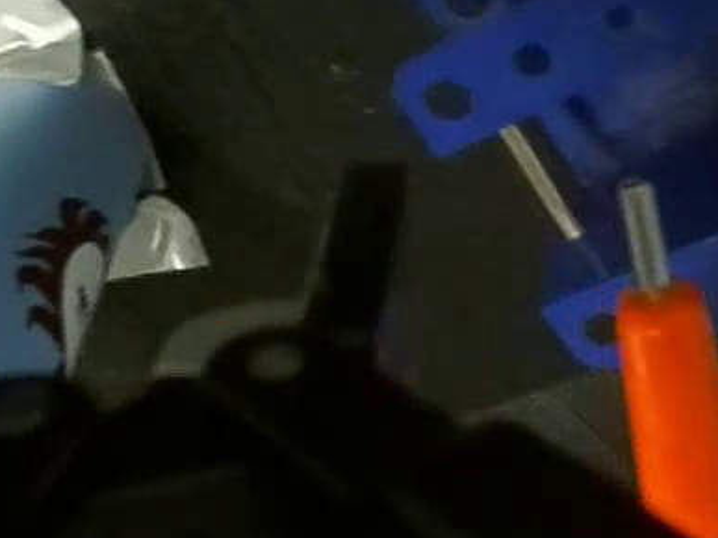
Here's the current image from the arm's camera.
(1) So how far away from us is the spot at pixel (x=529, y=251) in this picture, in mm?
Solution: around 427 millimeters
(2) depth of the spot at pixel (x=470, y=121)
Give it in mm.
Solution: around 322 millimeters
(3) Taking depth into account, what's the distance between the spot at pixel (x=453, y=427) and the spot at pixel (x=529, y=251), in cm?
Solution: around 33.3 centimeters
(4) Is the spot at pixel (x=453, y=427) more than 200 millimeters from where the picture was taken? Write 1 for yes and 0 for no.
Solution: 0
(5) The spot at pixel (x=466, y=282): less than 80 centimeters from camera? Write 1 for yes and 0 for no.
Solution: 1
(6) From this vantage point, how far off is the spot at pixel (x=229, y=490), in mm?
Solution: around 115 millimeters
